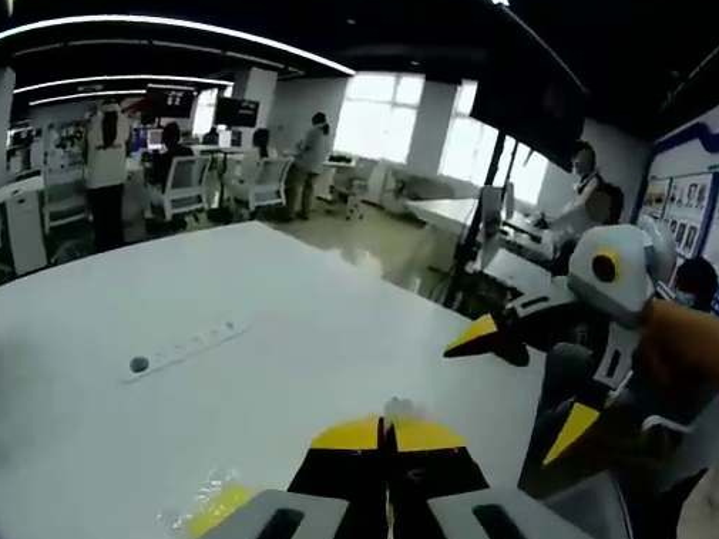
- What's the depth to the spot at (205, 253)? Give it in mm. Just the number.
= 873
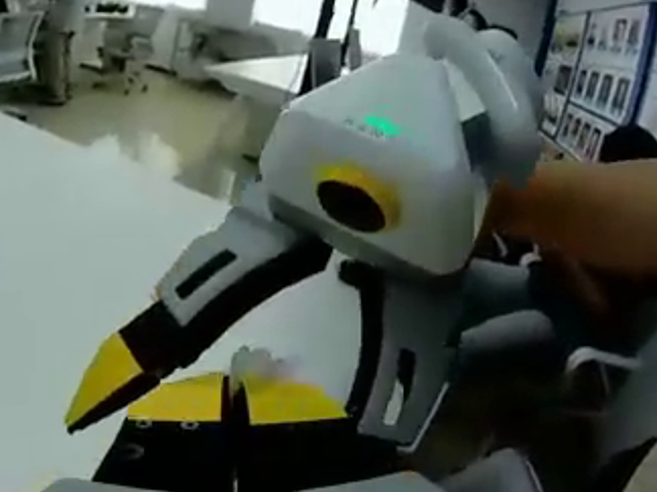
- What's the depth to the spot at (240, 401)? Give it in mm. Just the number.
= 99
